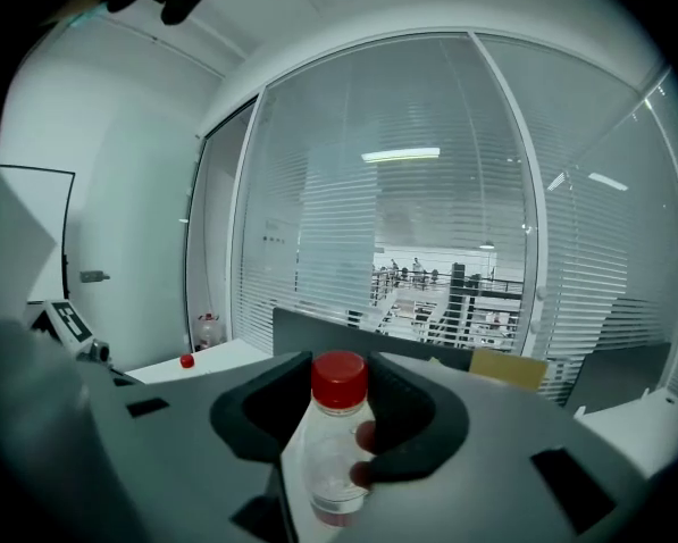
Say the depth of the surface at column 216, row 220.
Approximately 171.9 cm.
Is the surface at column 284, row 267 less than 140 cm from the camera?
yes
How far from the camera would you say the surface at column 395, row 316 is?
About 53.2 cm.
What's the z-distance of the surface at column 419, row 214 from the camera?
Looks like 48.0 cm.
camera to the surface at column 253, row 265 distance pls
Estimated at 81.4 cm.
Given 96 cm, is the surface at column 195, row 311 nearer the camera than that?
no
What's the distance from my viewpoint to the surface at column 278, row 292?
Its depth is about 74.5 cm.
